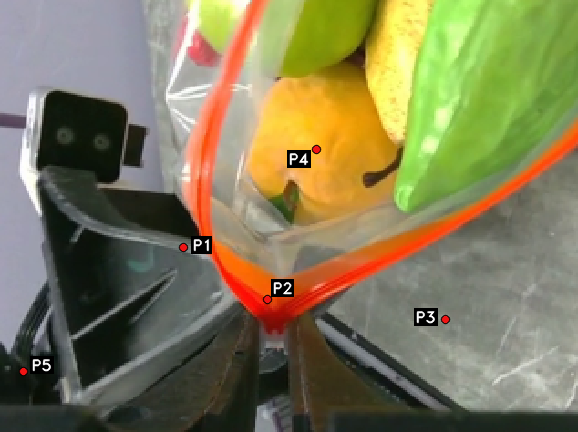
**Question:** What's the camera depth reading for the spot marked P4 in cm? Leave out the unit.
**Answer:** 20.8

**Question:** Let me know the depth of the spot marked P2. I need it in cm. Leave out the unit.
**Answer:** 14.0

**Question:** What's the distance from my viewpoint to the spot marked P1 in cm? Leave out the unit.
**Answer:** 17.2

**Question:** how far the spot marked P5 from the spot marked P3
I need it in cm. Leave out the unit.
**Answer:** 23.3

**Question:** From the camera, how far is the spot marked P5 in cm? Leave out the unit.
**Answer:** 24.4

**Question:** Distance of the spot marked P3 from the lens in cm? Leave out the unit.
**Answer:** 31.1

